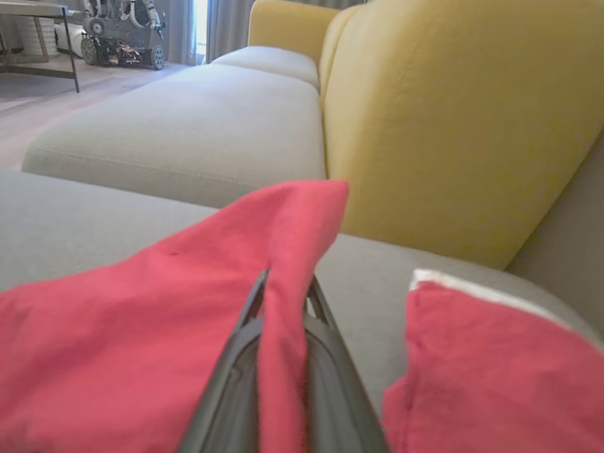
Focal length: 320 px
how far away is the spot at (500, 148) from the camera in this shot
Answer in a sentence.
Measured from the camera, the spot at (500, 148) is 43.5 centimetres away.
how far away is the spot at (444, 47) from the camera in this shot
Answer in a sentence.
The camera depth at the spot at (444, 47) is 38.9 centimetres.
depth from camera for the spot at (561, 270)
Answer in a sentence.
In this image, the depth of the spot at (561, 270) is roughly 46.0 centimetres.
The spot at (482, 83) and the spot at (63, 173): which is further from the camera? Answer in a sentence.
Of the spot at (482, 83) and the spot at (63, 173), the camera is farther from the spot at (63, 173).
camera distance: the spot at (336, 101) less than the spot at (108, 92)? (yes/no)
Yes.
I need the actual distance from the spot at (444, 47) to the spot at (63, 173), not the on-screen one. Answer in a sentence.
The segment joining the spot at (444, 47) and the spot at (63, 173) has a length of 59.3 centimetres.
